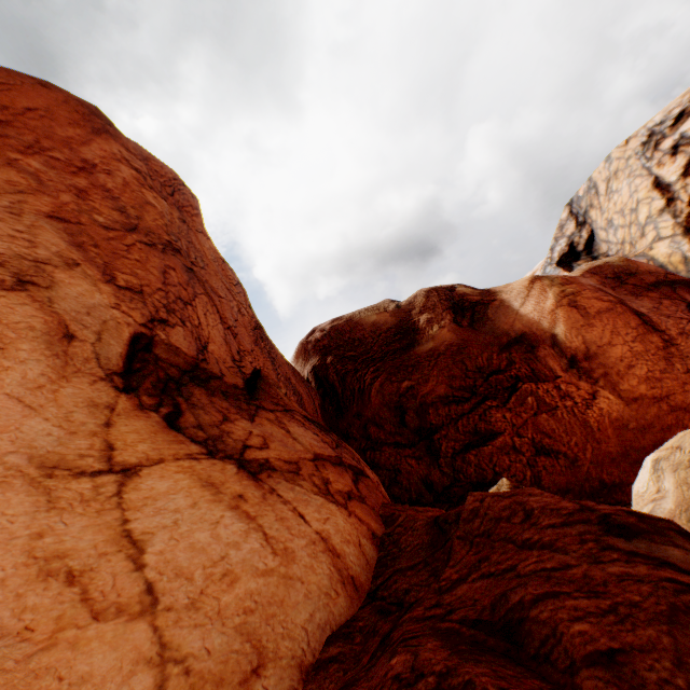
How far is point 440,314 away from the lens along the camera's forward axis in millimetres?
17266

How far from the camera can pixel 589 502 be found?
10.7 ft

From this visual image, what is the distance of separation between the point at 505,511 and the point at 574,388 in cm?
1227

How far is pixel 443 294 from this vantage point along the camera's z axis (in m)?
18.2

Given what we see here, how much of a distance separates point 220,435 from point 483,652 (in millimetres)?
4500

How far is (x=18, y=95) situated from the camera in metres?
7.69

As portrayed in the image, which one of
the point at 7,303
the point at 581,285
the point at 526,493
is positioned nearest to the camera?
the point at 526,493

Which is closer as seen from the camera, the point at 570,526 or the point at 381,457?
the point at 570,526

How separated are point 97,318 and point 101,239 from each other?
2279 millimetres

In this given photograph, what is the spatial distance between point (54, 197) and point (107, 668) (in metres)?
7.77

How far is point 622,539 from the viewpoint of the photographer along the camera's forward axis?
2.62 metres

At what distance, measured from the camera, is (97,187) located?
7.89m

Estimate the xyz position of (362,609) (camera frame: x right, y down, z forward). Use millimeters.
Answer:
(210, 3120, 4066)

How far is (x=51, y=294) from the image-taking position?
16.7 feet

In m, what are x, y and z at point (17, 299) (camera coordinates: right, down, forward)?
(-4.45, -0.62, 4.69)

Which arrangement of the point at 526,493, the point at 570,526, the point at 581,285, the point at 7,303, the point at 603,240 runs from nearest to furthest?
the point at 570,526 < the point at 526,493 < the point at 7,303 < the point at 581,285 < the point at 603,240

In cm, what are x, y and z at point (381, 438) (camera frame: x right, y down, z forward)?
(163, 420, 1555)

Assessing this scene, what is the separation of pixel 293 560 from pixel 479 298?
1622cm

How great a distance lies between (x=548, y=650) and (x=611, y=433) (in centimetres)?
1405

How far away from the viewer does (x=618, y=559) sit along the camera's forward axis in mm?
2488

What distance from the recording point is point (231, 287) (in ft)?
40.1

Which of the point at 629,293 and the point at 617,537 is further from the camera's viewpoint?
the point at 629,293
